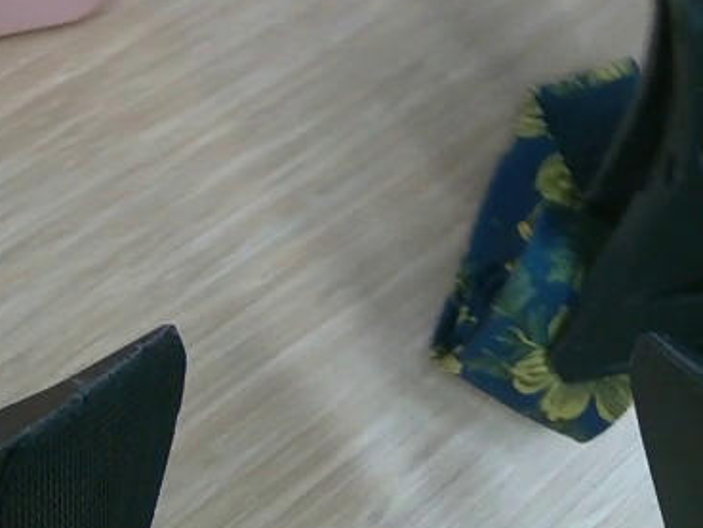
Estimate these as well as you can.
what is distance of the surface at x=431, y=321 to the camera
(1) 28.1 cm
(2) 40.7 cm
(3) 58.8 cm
1
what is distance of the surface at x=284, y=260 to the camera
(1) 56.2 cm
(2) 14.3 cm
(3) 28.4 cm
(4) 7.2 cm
3
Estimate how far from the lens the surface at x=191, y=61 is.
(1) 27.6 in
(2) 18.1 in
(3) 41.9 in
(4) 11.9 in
4
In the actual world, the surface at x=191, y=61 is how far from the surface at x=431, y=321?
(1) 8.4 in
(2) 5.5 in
2
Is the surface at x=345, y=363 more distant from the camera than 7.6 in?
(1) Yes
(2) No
1
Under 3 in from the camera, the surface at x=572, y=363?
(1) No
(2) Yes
1
